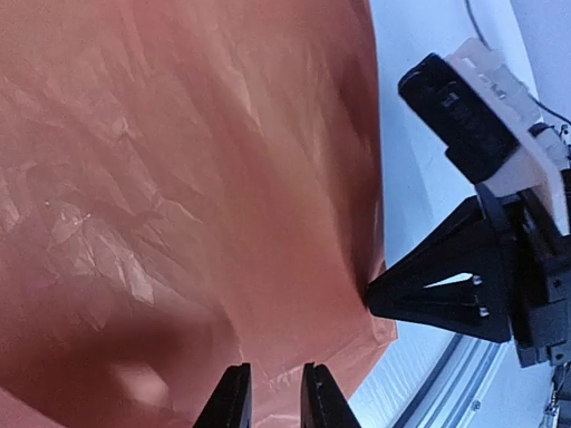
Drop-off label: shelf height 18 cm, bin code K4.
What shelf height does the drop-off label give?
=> 18 cm
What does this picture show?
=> A close-up view of a large reddish-orange, crinkled sheet-like material over a pale bluish surface, with black gripper parts at the right and bottom edges.
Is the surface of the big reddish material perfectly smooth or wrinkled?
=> Wrinkled
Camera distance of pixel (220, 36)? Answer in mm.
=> The distance between the camera and pixel (220, 36) comes out to 149 millimetres.
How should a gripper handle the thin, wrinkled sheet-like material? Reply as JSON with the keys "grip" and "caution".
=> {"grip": "pinch an edge lightly", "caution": "move slowly to avoid tearing or creasing it further"}
